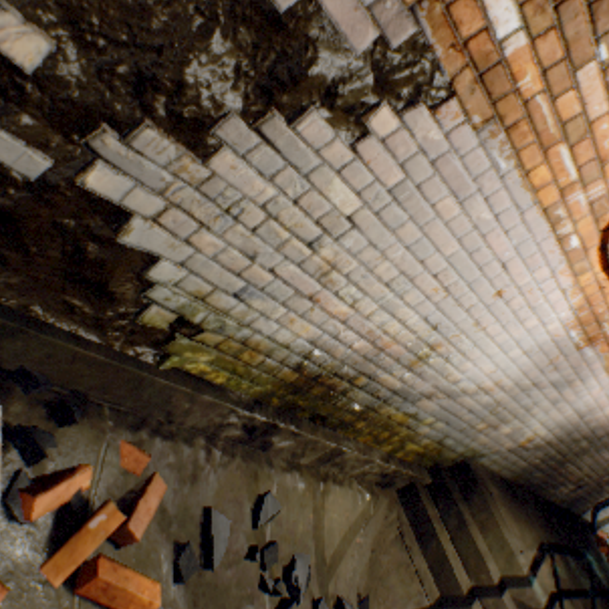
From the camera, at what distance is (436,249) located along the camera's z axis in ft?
9.08

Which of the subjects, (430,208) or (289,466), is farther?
(289,466)

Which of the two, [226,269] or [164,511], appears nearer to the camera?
[226,269]

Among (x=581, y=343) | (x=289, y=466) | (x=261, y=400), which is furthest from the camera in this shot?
(x=581, y=343)

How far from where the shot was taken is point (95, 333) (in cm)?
246

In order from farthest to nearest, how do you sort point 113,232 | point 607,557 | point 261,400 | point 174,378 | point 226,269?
point 607,557, point 261,400, point 174,378, point 226,269, point 113,232

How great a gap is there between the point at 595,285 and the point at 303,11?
101 inches

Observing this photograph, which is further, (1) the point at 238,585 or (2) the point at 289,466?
(2) the point at 289,466

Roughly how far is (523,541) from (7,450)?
177 inches

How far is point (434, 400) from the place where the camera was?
13.6ft

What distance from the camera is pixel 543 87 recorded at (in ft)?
7.06

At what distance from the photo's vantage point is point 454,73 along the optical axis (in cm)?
197

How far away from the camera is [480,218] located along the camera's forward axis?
8.81ft

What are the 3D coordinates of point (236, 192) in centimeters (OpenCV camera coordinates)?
(-22, -38, 213)

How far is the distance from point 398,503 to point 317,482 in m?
1.21

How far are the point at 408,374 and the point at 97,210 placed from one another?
2220 mm

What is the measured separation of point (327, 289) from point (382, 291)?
0.29m

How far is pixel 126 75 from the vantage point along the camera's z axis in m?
1.65

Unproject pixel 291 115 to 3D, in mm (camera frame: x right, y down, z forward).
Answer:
(-39, -576, 1929)

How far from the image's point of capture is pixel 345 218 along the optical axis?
7.92 ft

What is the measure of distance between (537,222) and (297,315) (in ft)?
3.75

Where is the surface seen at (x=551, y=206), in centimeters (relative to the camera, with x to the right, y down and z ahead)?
(107, -43, 277)

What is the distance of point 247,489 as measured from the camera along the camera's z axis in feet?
11.2
